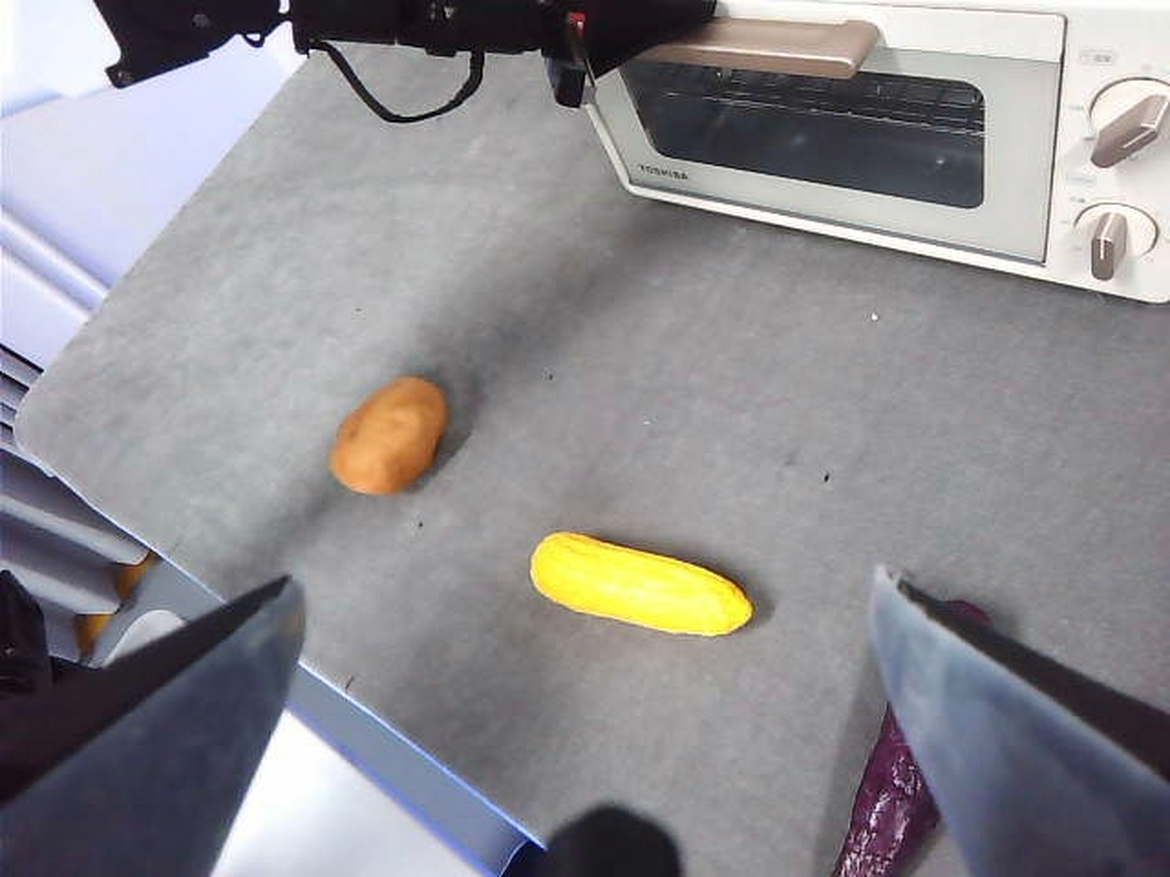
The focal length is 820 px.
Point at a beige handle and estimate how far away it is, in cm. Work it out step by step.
Location: (744, 44)
Edges: (657, 46), (871, 49)
Apparent size = √((871 − 657)² + (49 − 46)²) = 214 px
Real size ≈ 11.0 cm
Depth = focal length × real size / apparent size = 820 × 11.0 / 214 = 42.1 cm
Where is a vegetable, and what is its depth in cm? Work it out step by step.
Location: (595, 576)
Edges: (533, 561), (748, 617)
Apparent size = √((748 − 533)² + (617 − 561)²) = 222 px
Real size ≈ 13.0 cm
Depth = focal length × real size / apparent size = 820 × 13.0 / 222 = 48.0 cm
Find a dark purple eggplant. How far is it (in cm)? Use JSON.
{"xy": [896, 813], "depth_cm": 37.0}
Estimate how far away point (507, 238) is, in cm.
69.6
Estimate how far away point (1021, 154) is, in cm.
40.5
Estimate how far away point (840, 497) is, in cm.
48.1
